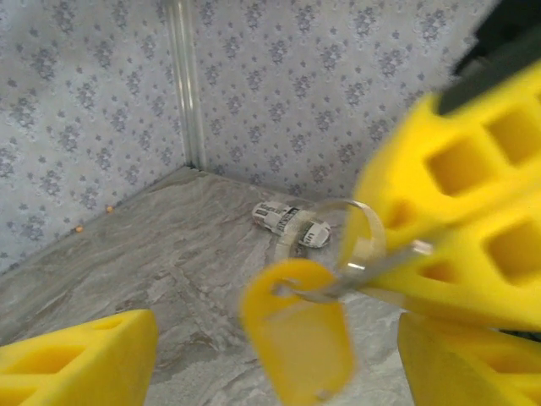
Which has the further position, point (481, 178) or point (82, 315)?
point (82, 315)

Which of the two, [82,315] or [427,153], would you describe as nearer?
[427,153]

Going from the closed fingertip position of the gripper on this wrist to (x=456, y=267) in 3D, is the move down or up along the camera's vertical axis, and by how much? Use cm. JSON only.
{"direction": "up", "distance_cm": 2.3}

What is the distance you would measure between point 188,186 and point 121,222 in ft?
0.59

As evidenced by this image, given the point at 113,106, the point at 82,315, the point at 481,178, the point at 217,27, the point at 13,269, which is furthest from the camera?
the point at 217,27

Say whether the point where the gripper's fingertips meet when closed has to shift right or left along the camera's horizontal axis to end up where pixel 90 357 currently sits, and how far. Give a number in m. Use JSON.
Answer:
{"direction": "left", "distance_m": 0.038}

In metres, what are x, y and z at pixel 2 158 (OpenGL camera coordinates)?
(-0.433, 0.072, -0.523)

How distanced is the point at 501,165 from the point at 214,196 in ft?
2.35

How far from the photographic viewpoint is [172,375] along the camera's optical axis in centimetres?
40.4

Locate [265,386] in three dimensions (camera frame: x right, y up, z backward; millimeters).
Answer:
(-11, -219, -393)

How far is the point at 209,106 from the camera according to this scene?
0.84m

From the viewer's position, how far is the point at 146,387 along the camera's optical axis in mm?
89

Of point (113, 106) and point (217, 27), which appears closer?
point (113, 106)

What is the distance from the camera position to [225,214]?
697 mm

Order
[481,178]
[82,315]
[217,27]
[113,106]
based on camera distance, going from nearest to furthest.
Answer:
[481,178] → [82,315] → [113,106] → [217,27]

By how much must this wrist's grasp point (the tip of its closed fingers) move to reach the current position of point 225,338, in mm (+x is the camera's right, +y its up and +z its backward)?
(-68, -148, -355)

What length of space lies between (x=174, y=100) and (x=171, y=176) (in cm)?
19.0

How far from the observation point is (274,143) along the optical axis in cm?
80.8

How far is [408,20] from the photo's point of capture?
564mm

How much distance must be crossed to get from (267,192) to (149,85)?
1.179 feet

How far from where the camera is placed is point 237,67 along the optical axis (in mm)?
754

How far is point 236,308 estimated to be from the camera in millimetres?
492

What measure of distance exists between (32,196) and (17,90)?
0.18 metres

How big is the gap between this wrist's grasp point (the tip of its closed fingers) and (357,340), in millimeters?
403

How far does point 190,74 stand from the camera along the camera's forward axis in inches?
31.66

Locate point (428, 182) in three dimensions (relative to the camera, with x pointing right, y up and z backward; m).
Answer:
(0.029, 0.004, -0.062)

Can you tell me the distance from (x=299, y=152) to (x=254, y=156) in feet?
0.43
